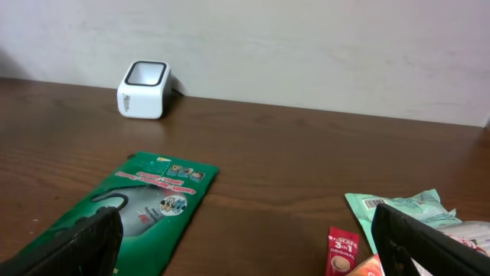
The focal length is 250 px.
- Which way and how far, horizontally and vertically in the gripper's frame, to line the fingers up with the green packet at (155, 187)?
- 11.4 cm to the left and 12.2 cm down
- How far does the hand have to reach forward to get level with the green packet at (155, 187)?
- 19.3 cm
